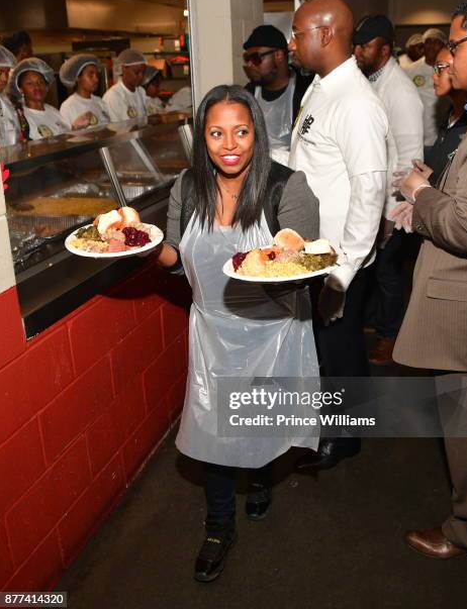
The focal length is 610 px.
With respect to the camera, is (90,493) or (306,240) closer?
(306,240)

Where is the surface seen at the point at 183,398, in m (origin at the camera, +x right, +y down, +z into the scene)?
(-0.25, 0.46, 3.02)

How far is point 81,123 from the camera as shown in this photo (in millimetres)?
4742

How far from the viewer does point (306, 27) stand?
2.28 m

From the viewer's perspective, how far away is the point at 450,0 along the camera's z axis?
11874mm

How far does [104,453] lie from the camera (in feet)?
7.62

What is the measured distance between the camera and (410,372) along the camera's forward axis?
3.45 meters

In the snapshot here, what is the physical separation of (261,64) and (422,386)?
200cm

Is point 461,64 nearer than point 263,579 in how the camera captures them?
Yes

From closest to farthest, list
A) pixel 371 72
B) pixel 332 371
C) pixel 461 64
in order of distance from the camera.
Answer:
pixel 461 64
pixel 332 371
pixel 371 72

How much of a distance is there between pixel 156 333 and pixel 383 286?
162 cm

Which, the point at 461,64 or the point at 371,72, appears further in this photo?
the point at 371,72

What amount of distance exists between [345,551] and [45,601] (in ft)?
3.38

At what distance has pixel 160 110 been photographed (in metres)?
6.76

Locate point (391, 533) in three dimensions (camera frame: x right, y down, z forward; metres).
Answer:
(0.59, 0.85, 2.27)

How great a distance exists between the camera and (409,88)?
3266 mm

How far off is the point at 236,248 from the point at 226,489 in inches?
33.5

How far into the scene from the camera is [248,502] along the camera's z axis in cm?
236

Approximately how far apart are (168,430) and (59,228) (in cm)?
110

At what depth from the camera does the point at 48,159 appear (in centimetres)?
270

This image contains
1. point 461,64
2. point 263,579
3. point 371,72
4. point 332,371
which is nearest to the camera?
point 461,64

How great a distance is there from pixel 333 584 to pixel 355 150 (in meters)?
1.48

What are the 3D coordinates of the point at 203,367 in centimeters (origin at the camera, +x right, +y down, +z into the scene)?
(-10, 21, 201)
